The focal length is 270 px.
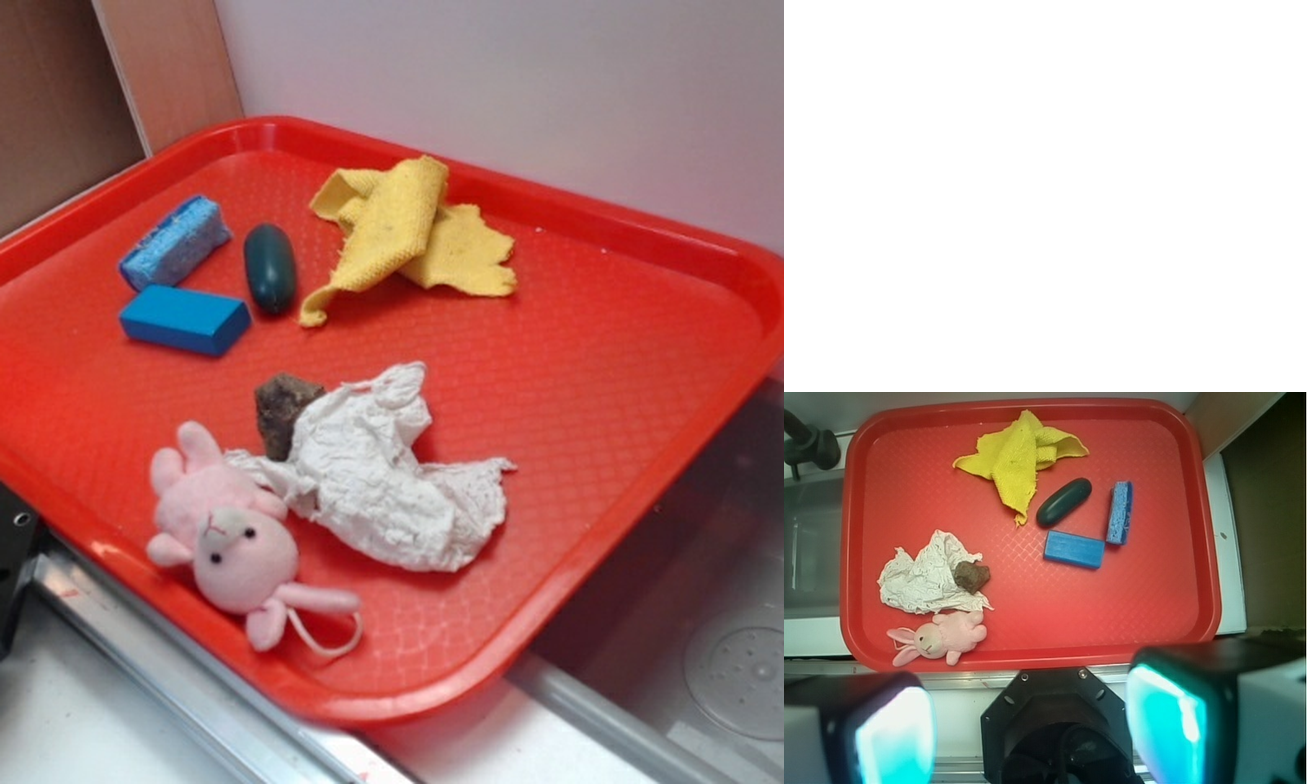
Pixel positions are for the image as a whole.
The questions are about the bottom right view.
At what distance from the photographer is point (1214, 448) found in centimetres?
27.8

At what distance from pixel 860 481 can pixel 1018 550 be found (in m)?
0.20

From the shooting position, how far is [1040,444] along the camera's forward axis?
0.28m

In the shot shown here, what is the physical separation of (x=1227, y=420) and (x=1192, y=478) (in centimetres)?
6.7

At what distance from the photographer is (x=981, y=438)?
30.4cm

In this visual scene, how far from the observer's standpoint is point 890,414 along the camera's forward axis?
295mm

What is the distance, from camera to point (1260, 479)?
10.38 inches

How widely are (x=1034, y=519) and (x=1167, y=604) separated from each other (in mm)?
175

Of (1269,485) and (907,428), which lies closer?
(1269,485)

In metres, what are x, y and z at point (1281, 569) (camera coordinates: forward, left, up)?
(0.251, -0.253, 0.023)

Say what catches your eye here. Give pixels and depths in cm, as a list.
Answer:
- plastic pickle [1064, 502]: 28.5 cm
- red tray [1152, 596]: 29.5 cm

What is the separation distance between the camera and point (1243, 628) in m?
0.30

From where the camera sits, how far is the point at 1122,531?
27.3 centimetres

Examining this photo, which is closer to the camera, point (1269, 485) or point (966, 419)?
point (1269, 485)

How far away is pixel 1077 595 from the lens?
294mm

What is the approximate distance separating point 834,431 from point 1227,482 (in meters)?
0.49

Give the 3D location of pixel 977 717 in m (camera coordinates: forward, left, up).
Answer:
(0.283, 0.059, -0.134)
